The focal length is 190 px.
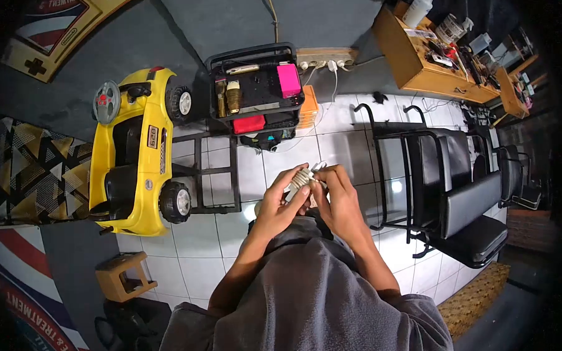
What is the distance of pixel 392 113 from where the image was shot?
4.323 ft

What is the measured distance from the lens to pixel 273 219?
0.301 m

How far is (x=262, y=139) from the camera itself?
1.207m

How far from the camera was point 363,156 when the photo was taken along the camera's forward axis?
1.319 meters

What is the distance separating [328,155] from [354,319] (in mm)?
1207

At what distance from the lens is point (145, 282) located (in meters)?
1.136

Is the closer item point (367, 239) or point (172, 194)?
point (367, 239)

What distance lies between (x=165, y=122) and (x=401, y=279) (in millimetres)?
1945

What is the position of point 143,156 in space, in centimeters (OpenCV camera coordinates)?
(-43.0, -6.1, 48.4)

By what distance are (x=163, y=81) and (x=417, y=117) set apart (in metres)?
1.637

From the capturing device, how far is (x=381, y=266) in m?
0.294

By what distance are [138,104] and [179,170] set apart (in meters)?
0.794

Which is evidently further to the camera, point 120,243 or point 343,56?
point 120,243

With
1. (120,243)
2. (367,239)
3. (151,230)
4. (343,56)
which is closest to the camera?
(367,239)

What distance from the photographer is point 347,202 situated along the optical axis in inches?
10.78

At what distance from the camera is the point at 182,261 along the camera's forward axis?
133.5 centimetres

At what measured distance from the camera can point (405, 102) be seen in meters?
1.330

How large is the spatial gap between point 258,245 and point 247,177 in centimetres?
100.8

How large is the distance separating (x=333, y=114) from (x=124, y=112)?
1.279 metres

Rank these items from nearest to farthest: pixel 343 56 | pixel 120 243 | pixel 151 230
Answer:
pixel 151 230 < pixel 343 56 < pixel 120 243

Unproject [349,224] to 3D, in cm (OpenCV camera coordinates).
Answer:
(10.7, 7.6, 27.7)

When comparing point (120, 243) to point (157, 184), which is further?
point (120, 243)

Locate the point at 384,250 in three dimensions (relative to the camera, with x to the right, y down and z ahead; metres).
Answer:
(0.833, 0.593, 1.289)
